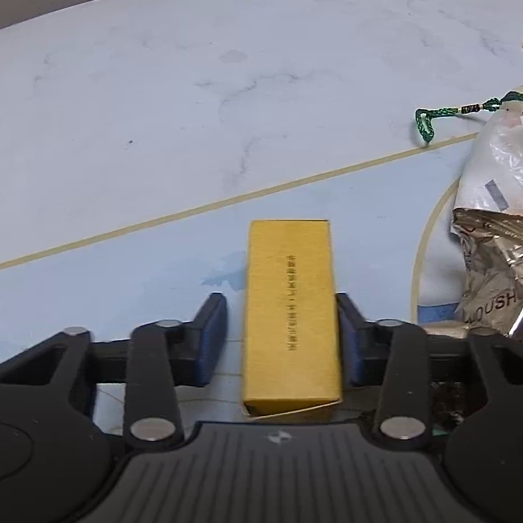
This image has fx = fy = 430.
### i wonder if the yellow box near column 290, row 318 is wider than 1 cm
Yes.

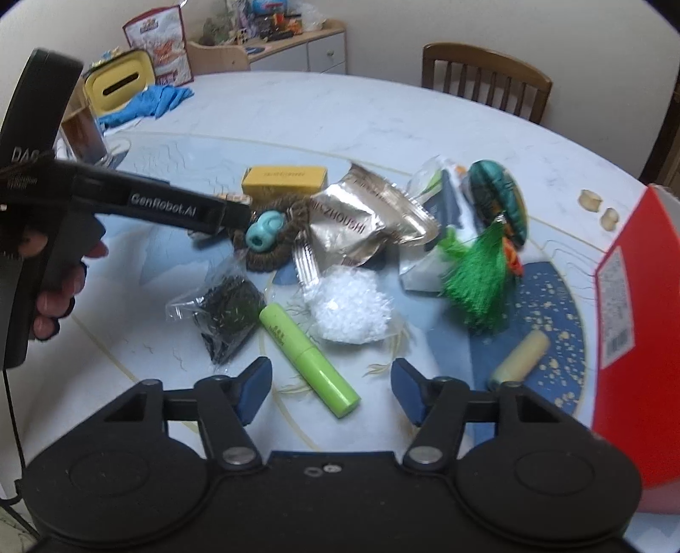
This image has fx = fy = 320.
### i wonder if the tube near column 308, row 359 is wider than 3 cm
No.

